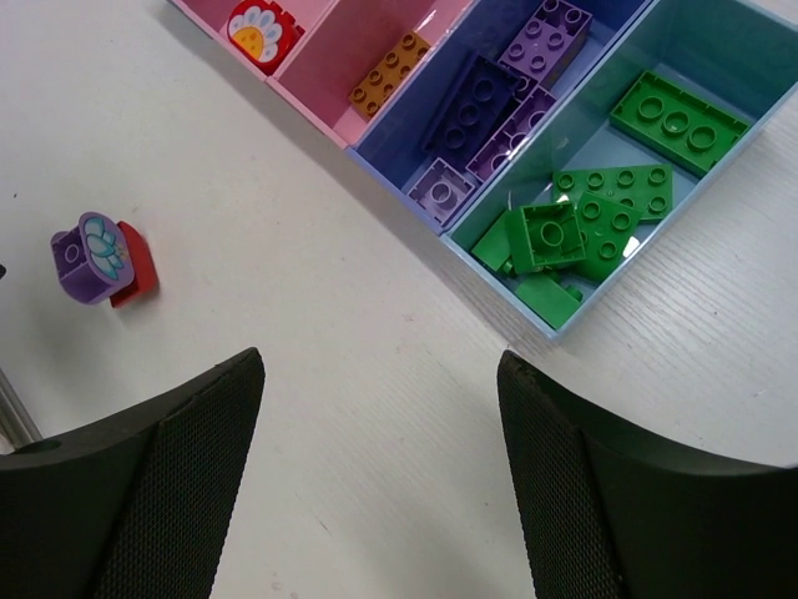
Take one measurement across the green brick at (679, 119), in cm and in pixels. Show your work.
Real span ≈ 3.5 cm
Edge pixels: (660, 152), (694, 96)
Span in pixels = √((694 − 660)² + (152 − 96)²) = 66 px
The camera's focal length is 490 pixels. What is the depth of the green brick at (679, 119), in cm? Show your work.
Distance = focal length × real span ÷ span in pixels = 490 × 3.5 ÷ 66 = 26.0 cm
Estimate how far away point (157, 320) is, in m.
0.394
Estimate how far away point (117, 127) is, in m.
0.435
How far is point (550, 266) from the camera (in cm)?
25.0
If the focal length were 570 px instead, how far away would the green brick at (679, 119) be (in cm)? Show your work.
Distance = focal length × real span ÷ span in pixels = 570 × 3.5 ÷ 66 = 30.2 cm
